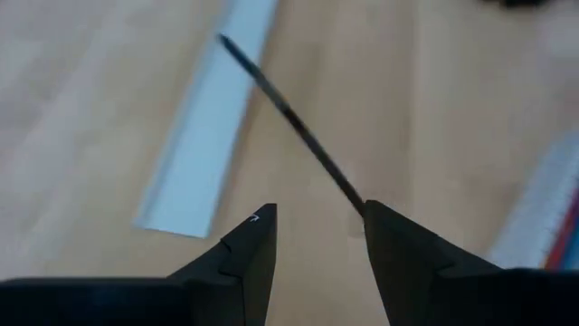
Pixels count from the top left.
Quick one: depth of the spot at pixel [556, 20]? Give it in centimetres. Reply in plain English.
I'd estimate 31.2 centimeters.

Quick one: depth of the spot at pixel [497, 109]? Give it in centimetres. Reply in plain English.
I'd estimate 25.9 centimeters.

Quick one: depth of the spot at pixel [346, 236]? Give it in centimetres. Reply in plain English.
I'd estimate 20.8 centimeters.

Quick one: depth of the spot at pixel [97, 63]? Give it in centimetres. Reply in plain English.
I'd estimate 27.0 centimeters.

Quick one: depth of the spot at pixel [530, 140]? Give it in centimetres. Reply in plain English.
I'd estimate 24.6 centimeters.

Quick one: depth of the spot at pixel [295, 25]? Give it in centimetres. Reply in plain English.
I'd estimate 29.7 centimeters.

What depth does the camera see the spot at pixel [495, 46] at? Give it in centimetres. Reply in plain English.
About 29.3 centimeters.

